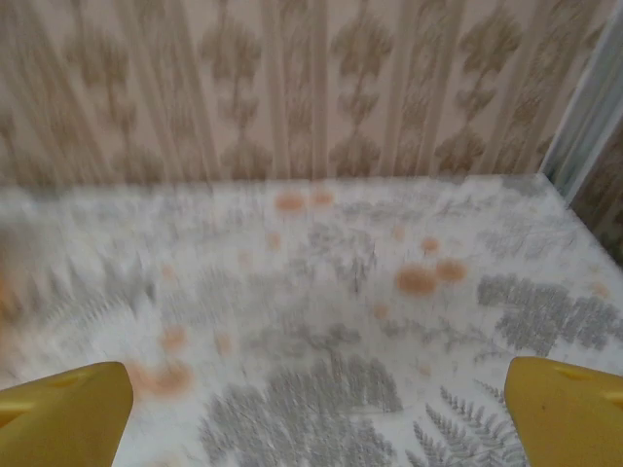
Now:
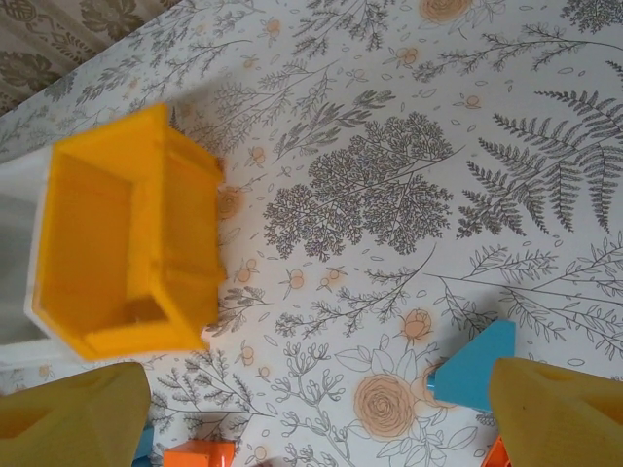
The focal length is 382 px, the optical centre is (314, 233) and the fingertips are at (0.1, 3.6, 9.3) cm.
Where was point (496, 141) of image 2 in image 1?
[439, 411]
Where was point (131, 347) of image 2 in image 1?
out of view
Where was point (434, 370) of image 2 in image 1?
out of view
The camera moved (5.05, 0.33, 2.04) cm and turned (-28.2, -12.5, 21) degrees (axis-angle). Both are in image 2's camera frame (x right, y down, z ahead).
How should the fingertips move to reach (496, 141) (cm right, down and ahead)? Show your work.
Match in image 1: (439, 411)
Lens distortion: small
Without the rotation = (439, 411) rotated by (28.2, 12.5, -21) degrees = (552, 149)
Shift in x = 552 - 496 = 56 px
Pixels from centre = 552 - 314 = 238 px
Depth = (focal length * move right - pixels from centre * move ahead) / shift = (382 * 5.05 - 238 * 2.04) / 56 = (1929.1 - 485.52) / 56 = 1443.58 / 56 = 25.8 cm
Right of the camera: about 12.4 cm
Down from the camera: about -6.2 cm
Offset = (right, down, depth) - fingertips = (12.4, -6.2, 25.8) - (0.1, 3.6, 9.3) = (12.3, -9.8, 16.5) cm
Between the fingers? no
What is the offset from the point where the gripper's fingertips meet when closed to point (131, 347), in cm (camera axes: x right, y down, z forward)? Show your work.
Match in image 1: out of view, so can't triangulate
Estimated depth: about 27.4 cm
Right of the camera: about -13.3 cm
Down from the camera: about 8.3 cm
Offset = (right, down, depth) - fingertips = (-13.3, 8.3, 27.4) - (0.1, 3.6, 9.3) = (-13.4, 4.7, 18.1) cm
Between the fingers? no
